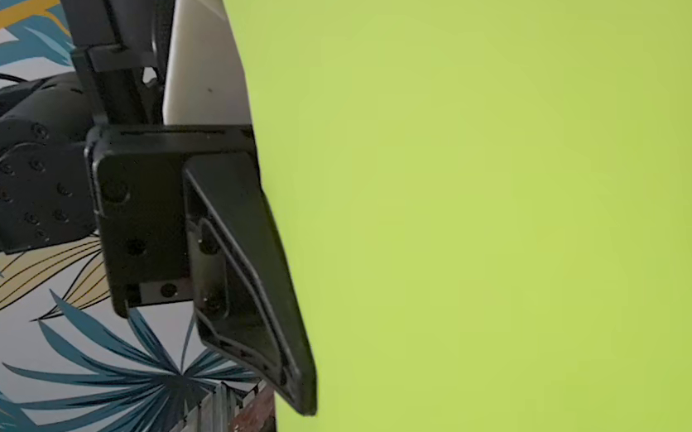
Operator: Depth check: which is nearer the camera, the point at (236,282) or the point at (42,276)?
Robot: The point at (236,282).
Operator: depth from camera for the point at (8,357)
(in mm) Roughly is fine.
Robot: 723 mm.
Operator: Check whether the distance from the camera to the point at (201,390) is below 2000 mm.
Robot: Yep.
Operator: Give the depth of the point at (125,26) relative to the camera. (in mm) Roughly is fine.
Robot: 250 mm.
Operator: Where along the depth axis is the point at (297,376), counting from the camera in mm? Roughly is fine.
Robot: 142 mm.
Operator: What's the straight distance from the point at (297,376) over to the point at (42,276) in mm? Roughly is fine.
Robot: 661 mm.
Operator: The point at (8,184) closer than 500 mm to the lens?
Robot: Yep.
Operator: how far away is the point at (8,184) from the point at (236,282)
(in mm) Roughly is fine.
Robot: 139 mm.
